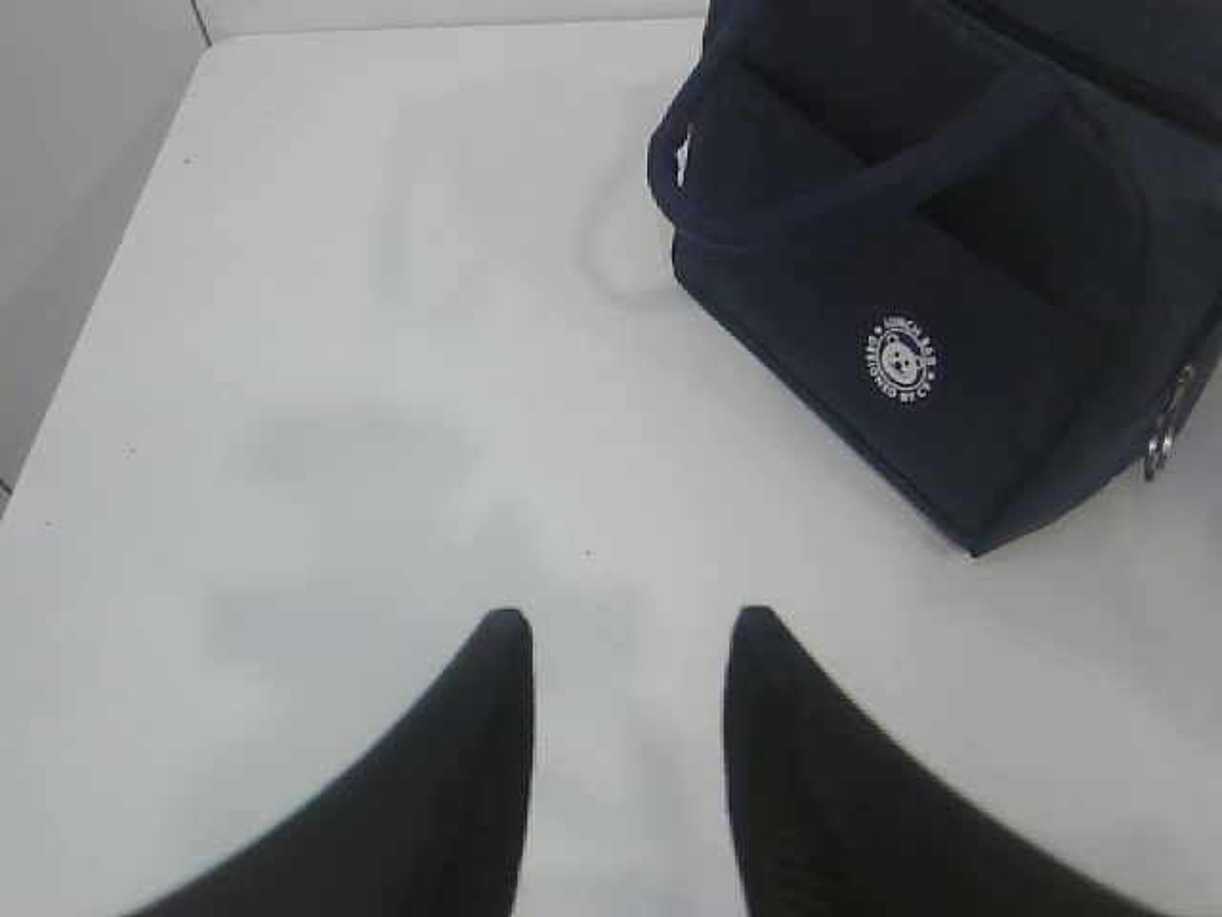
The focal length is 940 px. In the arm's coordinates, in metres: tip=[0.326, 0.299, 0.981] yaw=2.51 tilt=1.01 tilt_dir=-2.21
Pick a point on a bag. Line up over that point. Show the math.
Bag: at (953, 289)
Going straight down, the gripper lands: below the image
Gap right in the image ≈ 0.119 m
Gap up in the image ≈ 0.196 m
Image right, in the arm's axes = (cos(yaw), sin(yaw)) = (cos(2.51), sin(2.51)) = (-0.807, 0.590)
Image up, in the arm's axes = (-sin(yaw), cos(yaw)) = (-0.590, -0.807)
Move = gap right * image right + gap up * image up = 0.119 * (-0.807, 0.590) + 0.196 * (-0.590, -0.807) = (-0.212, -0.088) m
Target = tip + move = (0.326, 0.299) + (-0.212, -0.088) = (0.114, 0.211) m
Distance to move = sqrt((-0.212)^2 + (-0.088)^2) = 0.230 m
Lined up before the move (within 0.02 m)? 0.230 >= 0.02, so no
